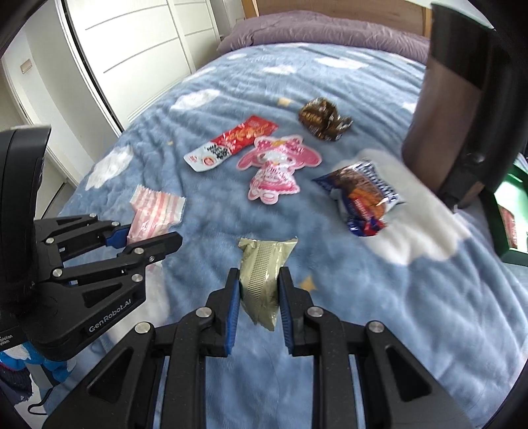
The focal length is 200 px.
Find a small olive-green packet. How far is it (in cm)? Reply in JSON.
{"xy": [263, 258], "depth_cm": 11.3}
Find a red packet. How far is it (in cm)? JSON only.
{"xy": [211, 154], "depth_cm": 27.3}
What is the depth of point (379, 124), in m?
0.254
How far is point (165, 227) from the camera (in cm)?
14.9
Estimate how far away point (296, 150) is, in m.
0.245
